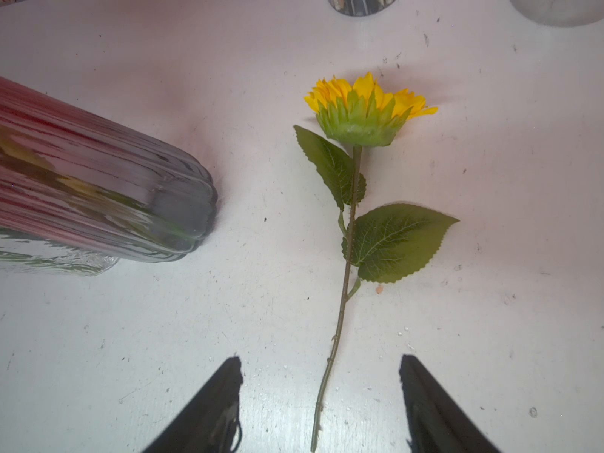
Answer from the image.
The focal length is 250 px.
tool tip to the green stem @ (341, 316) along axis (centimeters) ... 9.8
remaining gripper advance to the small sunflower (centimeters) ... 12.9
the green stem @ (341, 316) left or right of hand ... right
horizontal and vertical fingertip correction for the leaf @ (331, 159) (centimeters; count right and down as positive) ... [+0.6, -3.8]
the small sunflower offset above or below gripper aim (wrist camera) (centimeters; use signs: + is down) ... -7.3
the small sunflower side relative to gripper (left/right) ... right
